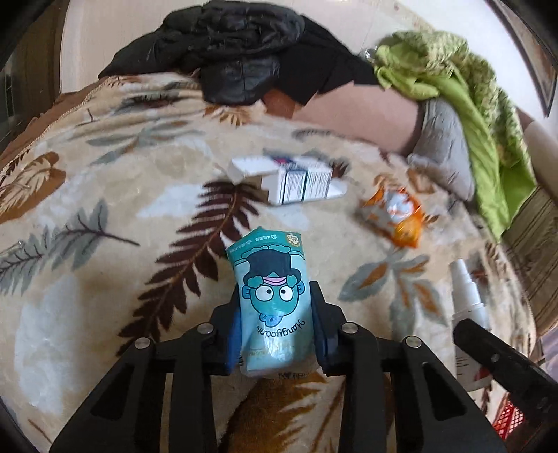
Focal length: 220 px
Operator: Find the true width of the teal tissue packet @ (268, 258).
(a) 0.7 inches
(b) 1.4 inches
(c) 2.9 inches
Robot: (b) 1.4 inches
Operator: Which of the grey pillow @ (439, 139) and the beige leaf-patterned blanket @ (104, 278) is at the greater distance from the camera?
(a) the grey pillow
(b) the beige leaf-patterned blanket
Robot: (a) the grey pillow
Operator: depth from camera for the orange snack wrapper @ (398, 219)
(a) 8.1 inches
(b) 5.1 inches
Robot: (a) 8.1 inches
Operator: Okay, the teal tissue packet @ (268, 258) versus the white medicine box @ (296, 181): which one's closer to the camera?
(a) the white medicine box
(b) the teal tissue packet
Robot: (b) the teal tissue packet
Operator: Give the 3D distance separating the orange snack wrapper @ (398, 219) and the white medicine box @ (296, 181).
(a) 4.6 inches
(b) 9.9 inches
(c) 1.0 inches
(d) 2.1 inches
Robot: (a) 4.6 inches
